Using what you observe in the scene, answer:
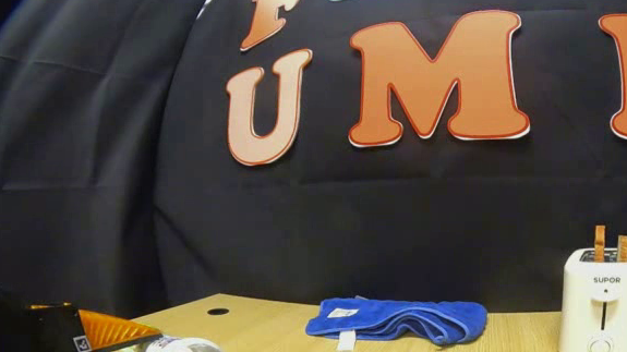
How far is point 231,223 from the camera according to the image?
914 mm

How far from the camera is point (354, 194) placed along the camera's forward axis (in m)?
0.718

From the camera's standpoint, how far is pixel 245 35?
1.053 m

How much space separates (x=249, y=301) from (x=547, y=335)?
71.8 cm

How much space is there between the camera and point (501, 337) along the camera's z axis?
0.448 m

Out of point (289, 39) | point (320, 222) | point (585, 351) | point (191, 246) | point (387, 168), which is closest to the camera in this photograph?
point (585, 351)

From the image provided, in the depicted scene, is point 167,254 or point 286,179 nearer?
point 286,179

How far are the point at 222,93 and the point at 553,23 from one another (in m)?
0.885

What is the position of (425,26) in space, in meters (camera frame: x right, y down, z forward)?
(0.204, -0.372, 0.667)

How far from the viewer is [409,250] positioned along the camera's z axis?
2.133 ft

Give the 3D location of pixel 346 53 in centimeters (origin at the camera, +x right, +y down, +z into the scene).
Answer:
(5.3, -31.9, 77.0)

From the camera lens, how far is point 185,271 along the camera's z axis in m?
1.039

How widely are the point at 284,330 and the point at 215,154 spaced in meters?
0.579

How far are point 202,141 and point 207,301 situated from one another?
51.3 cm

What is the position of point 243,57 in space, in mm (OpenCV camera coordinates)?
(-244, -409, 1018)

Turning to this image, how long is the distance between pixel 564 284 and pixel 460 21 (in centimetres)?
60.4

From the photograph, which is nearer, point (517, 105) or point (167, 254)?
point (517, 105)

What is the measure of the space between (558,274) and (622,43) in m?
0.517

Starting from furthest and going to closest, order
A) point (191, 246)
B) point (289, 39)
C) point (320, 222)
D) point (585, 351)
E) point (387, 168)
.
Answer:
point (191, 246), point (289, 39), point (320, 222), point (387, 168), point (585, 351)

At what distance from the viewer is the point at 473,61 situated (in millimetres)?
591

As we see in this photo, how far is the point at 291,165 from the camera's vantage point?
81.1 centimetres

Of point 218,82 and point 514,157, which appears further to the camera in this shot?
point 218,82

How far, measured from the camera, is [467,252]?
583 millimetres
